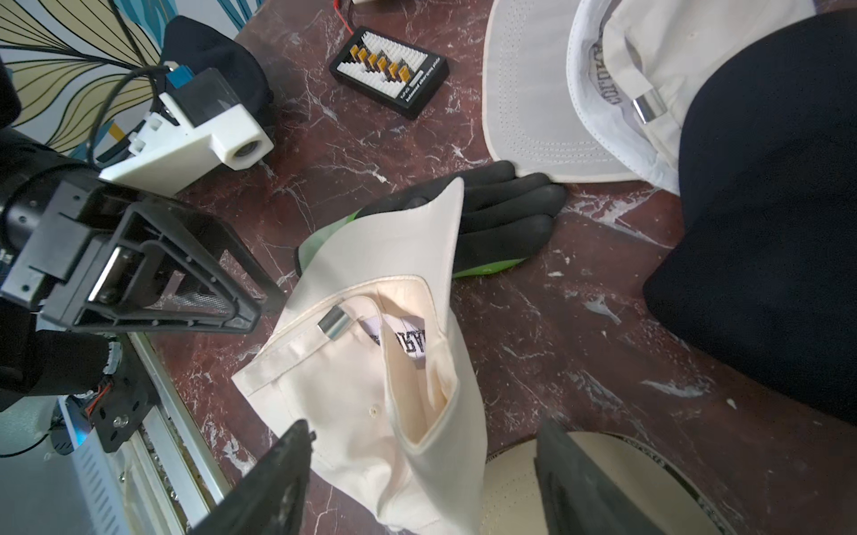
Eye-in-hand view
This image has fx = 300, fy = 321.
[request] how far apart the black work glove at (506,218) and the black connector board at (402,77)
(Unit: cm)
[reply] 19.7
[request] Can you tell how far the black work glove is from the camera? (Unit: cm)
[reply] 24.6
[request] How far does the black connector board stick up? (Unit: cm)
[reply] 2.1
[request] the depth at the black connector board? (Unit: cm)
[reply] 32.7
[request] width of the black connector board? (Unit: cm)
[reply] 7.0
